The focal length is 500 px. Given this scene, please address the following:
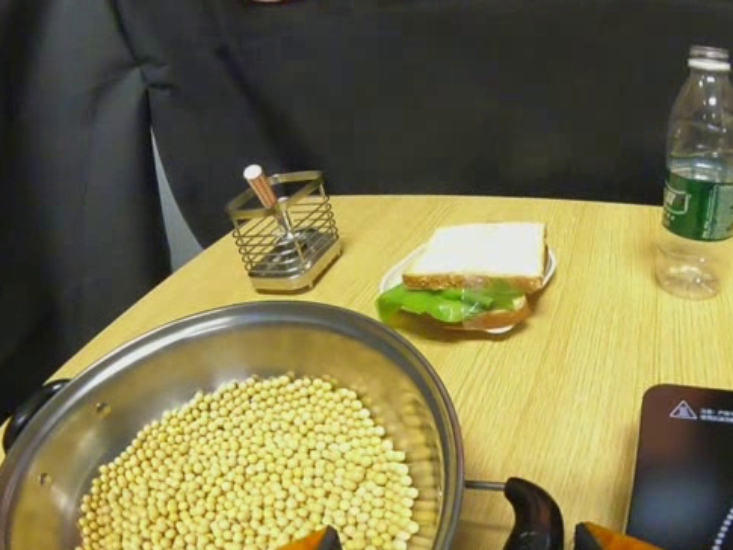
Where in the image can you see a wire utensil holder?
(281, 230)

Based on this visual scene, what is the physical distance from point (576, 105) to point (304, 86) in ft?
1.266

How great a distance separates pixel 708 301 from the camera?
32.8 cm

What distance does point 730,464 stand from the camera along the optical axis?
15.1 cm

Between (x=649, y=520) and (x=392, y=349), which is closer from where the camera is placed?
(x=649, y=520)

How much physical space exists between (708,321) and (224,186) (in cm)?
80.8

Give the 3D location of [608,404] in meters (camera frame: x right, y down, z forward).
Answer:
(0.153, 0.093, 0.271)

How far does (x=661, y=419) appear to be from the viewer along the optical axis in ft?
0.628

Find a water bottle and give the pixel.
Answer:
(700, 180)

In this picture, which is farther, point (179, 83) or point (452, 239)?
point (179, 83)

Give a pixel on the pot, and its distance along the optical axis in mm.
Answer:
[239,316], 306 mm

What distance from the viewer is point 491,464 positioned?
26.0cm

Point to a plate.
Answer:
(550,272)

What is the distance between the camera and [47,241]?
28.87 inches

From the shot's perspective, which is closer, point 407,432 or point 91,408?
point 407,432

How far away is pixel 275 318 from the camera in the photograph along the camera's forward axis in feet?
0.976

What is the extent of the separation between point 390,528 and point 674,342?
25.5 centimetres

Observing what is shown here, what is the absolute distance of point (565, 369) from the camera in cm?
31.3

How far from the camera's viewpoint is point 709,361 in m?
0.271

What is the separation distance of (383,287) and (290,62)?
0.444 meters

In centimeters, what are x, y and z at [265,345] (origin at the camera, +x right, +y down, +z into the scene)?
(-6.6, 5.0, 30.5)
